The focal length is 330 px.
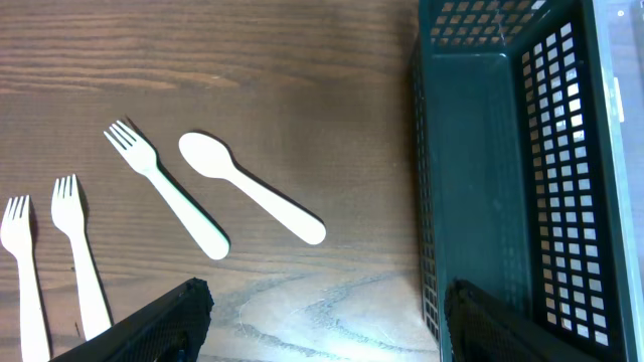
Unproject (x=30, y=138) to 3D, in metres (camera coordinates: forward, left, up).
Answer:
(0.313, 0.284, 0.042)

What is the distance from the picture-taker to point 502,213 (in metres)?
0.304

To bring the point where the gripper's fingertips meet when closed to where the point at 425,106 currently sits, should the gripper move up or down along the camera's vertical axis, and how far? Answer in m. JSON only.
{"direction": "up", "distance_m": 0.088}

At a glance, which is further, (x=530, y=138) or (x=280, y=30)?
(x=280, y=30)

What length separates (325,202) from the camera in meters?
0.308

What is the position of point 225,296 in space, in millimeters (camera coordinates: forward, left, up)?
(299, 90, -105)

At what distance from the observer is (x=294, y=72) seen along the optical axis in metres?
0.321

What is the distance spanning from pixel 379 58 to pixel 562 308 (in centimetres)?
27.2

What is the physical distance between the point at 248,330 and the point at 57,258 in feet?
0.623

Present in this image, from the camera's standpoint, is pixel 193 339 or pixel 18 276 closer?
pixel 193 339

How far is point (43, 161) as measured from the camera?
31.1cm

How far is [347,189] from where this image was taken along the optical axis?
0.310m

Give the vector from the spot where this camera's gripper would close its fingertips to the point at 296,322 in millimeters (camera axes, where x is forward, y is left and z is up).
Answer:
(202, 25, -95)

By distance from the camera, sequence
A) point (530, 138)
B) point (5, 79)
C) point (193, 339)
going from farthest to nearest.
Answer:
1. point (5, 79)
2. point (530, 138)
3. point (193, 339)

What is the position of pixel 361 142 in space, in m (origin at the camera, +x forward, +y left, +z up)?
(0.314, -0.036, 0.038)

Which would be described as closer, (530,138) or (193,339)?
(193,339)

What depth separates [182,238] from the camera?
30.4cm

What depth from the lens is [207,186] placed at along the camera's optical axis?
309 mm

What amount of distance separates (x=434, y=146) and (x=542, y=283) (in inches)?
6.68

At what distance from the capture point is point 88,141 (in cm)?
31.3

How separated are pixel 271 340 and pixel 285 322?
0.80 inches

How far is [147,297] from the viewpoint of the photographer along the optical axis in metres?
0.298

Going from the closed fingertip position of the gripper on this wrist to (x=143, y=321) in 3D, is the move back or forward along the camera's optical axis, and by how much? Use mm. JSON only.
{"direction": "back", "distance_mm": 27}

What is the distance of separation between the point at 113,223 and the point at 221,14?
230 millimetres

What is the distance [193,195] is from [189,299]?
0.238 m

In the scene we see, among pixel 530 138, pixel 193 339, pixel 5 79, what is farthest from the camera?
pixel 5 79

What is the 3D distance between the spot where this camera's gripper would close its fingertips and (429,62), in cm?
20.2
